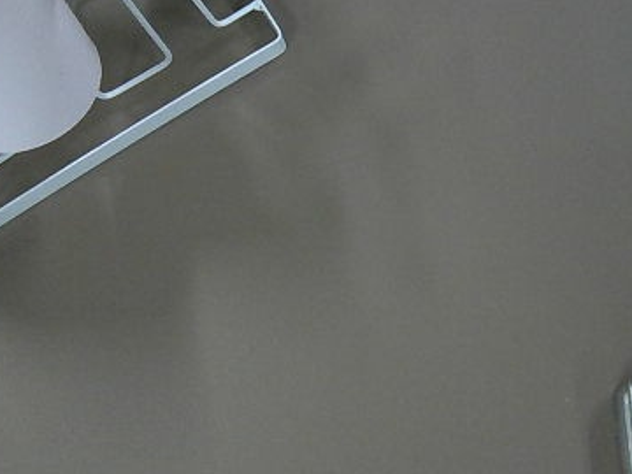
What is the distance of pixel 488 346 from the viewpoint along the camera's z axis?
39.7 centimetres

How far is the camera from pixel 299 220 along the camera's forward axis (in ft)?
1.397

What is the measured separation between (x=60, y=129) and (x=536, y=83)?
9.33 inches

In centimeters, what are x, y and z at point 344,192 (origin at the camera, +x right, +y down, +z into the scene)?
(1.5, -2.3, 42.6)

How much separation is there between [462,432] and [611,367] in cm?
7.9

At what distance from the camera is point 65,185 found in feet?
1.475

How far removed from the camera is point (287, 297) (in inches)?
16.43

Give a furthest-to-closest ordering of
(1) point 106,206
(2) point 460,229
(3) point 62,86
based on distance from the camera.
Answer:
(1) point 106,206, (2) point 460,229, (3) point 62,86

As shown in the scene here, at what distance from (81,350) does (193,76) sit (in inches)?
6.12

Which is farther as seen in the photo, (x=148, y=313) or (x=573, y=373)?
(x=148, y=313)

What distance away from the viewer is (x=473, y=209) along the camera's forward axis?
41.4cm

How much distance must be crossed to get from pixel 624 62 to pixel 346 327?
0.666 feet

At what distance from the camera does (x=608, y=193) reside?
0.405m

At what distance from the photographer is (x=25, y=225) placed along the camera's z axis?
0.447m

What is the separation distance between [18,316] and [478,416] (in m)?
0.238

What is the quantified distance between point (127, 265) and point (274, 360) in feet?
0.303

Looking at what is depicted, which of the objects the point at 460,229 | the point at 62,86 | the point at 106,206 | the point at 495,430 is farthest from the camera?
the point at 106,206

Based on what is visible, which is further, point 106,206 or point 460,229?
point 106,206

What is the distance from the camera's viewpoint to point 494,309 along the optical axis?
401 millimetres

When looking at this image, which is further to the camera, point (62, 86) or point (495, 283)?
point (495, 283)

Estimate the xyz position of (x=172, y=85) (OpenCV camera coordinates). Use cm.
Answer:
(-7.7, -8.2, 45.2)

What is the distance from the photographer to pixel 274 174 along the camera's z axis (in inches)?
17.08

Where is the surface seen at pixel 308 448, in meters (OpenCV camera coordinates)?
(-0.004, 0.102, 0.399)
